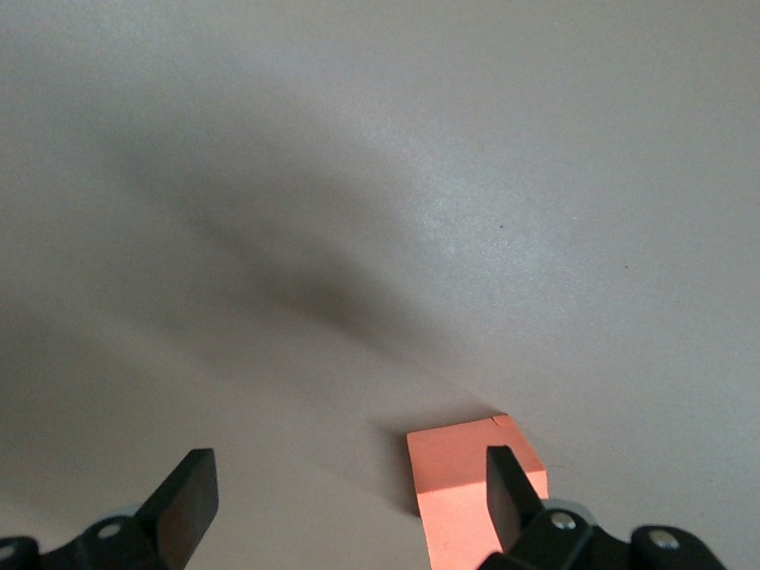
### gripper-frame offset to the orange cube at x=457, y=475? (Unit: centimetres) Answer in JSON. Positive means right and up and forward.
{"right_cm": 4.8, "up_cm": -3.8, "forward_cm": 5.4}

